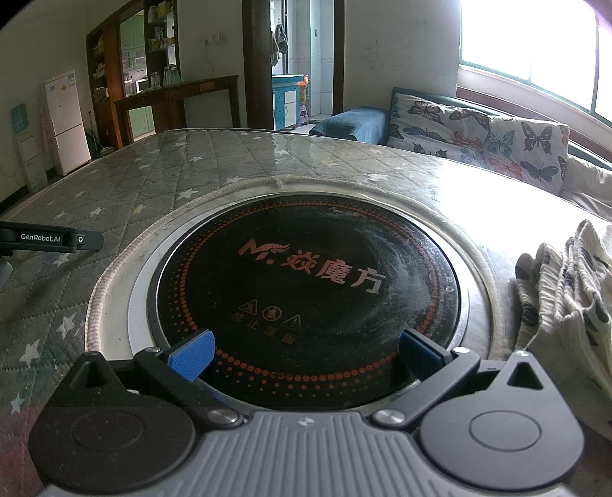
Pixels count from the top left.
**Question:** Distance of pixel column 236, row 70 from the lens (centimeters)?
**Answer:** 198.4 cm

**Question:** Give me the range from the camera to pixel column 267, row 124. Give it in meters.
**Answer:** 2.371 m

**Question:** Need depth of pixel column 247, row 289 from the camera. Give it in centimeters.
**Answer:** 19.6 cm

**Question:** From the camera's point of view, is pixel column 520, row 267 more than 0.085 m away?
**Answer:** yes

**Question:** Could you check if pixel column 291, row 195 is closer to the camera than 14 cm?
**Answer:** no

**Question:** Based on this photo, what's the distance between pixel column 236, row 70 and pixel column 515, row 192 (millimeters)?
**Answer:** 2404 mm

